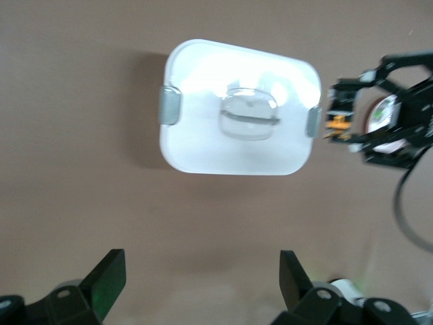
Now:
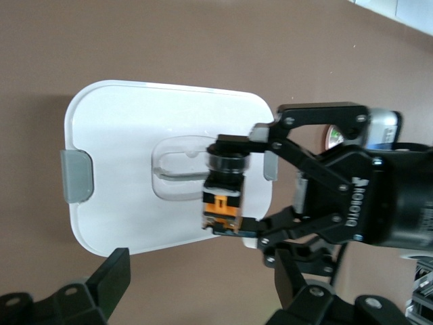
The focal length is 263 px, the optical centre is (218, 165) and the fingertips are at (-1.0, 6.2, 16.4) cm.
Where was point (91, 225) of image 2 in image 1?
[174, 143]
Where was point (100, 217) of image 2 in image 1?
[181, 139]
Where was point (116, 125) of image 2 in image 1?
[200, 73]
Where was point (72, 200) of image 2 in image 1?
[164, 122]
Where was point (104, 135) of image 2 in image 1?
[192, 79]
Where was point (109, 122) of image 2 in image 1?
[196, 69]
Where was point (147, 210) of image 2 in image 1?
[213, 140]
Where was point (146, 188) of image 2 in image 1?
[215, 124]
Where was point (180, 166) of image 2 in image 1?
[241, 112]
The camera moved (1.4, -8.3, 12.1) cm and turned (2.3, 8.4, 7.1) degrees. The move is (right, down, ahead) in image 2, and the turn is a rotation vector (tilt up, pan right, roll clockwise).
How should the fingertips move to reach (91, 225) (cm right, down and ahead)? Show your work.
In image 1: (174, 143)
Lens distortion: small
With the camera's turn undone = (174, 143) rotated by (-2.3, -8.4, -7.1) degrees = (131, 161)
Shift in y = 161 - 225 = -64 px
Pixels from centre = 161 - 165 = -4 px
Depth = (focal length · move down - pixels from centre · move ahead) / shift = (263 · (-8.3) - (-4) · 12.1) / (-64) = (-2182.9 - (-48.4)) / (-64) = -2134.5 / (-64) = 33.4 cm
Right of the camera ≈ -16.2 cm
Down from the camera ≈ 7.7 cm
Offset = (right, down, depth) - fingertips = (-16.2, 7.7, 33.4) - (-1.0, 6.2, 16.4) = (-15.2, 1.5, 17.0) cm
Would closing now pinch that exact spot? no
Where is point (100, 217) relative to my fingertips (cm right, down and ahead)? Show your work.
In image 1: (181, 139)
Lens distortion: small
With the camera's turn undone = (181, 139) rotated by (-2.3, -8.4, -7.1) degrees = (138, 156)
Shift in y = 156 - 217 = -61 px
Pixels from centre = 156 - 165 = -9 px
Depth = (focal length · move down - pixels from centre · move ahead) / shift = (263 · (-8.3) - (-9) · 12.1) / (-61) = (-2182.9 - (-108.9)) / (-61) = -2074 / (-61) = 34.0 cm
Right of the camera ≈ -15.4 cm
Down from the camera ≈ 6.8 cm
Offset = (right, down, depth) - fingertips = (-15.4, 6.8, 34.0) - (-1.0, 6.2, 16.4) = (-14.4, 0.6, 17.6) cm
Would closing now pinch that exact spot? no
